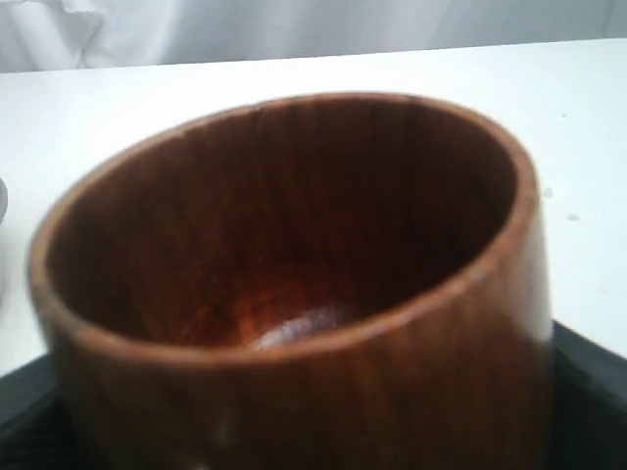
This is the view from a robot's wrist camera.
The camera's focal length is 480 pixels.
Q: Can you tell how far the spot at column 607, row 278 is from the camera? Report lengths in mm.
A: about 147 millimeters
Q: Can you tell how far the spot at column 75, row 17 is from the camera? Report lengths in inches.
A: about 30.4 inches
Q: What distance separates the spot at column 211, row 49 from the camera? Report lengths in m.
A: about 0.703 meters
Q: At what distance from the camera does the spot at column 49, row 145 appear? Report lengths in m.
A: about 0.332 meters
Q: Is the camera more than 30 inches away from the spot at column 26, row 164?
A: no
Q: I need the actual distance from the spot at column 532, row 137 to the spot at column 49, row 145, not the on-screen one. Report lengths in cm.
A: about 30.1 centimeters
